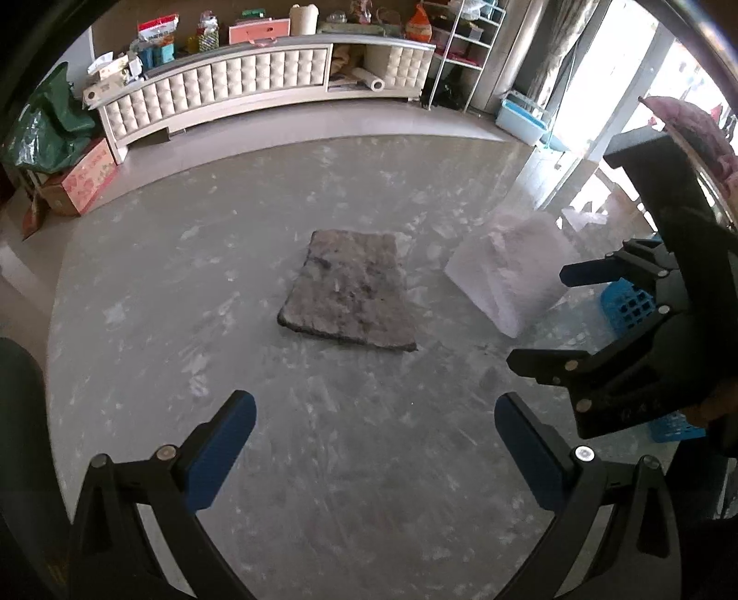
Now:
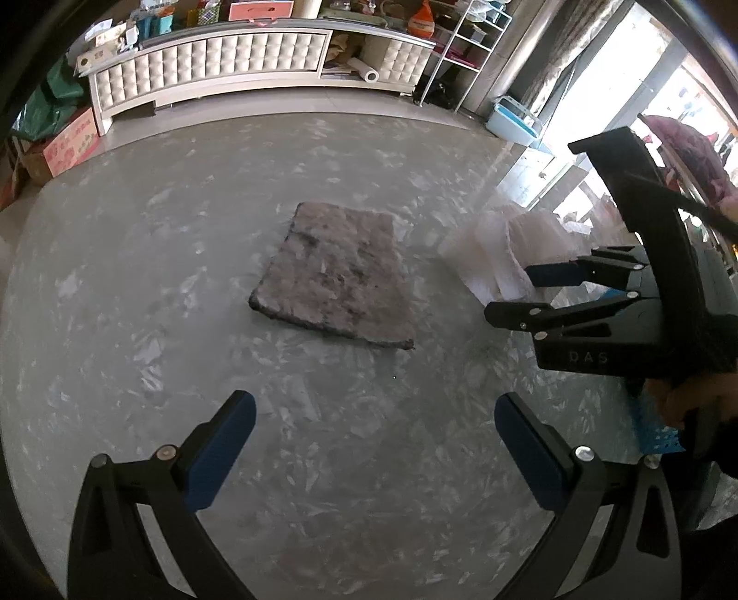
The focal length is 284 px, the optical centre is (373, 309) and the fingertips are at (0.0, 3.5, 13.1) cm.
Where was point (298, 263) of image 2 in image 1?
[315, 284]
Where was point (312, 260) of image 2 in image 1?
[327, 280]
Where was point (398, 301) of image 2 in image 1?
[401, 310]
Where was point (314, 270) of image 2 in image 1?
[329, 289]
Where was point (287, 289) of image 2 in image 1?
[307, 306]
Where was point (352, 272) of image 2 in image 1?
[361, 288]
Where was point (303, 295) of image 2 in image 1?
[321, 310]
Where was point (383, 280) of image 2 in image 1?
[388, 293]
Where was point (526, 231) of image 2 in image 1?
[522, 240]
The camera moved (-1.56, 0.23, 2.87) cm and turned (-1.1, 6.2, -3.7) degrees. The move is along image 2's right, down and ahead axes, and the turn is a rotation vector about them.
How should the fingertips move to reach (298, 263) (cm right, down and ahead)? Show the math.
In image 1: (315, 284)
Lens distortion: too large to triangulate
Estimated depth ≈ 15.1 cm
Right of the camera ≈ -4.1 cm
Down from the camera ≈ -2.6 cm
From the fingertips = (right, down, depth) - fingertips = (-4.1, -2.6, 15.1) - (0.0, 3.5, 13.1) = (-4.1, -6.1, 2.0) cm
Would closing now pinch that exact spot? no
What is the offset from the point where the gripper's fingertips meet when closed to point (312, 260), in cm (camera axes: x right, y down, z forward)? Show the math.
In image 1: (327, 280)
Lens distortion: small
Without the rotation = (327, 280) rotated by (1.1, -6.2, 3.7) degrees = (297, 270)
Shift in x = 297 - 312 = -15 px
Pixels from centre = 297 - 373 = -76 px
Depth = (focal length · move right - pixels from centre · move ahead) / shift = (284 · (-1.56) - (-76) · 2.87) / (-15) = (-443.04 - (-218.12)) / (-15) = -224.92 / (-15) = 15.0 cm
Right of the camera = (x - centre x) · depth / focal length = (312 - 373) · 15.0 / 284 = -3.2 cm
Down from the camera = (y - centre y) · depth / focal length = (260 - 309) · 15.0 / 284 = -2.6 cm
From the fingertips = (right, down, depth) - fingertips = (-3.2, -2.6, 15.0) - (0.0, 3.5, 13.1) = (-3.2, -6.1, 1.9) cm
Would closing now pinch that exact spot? no
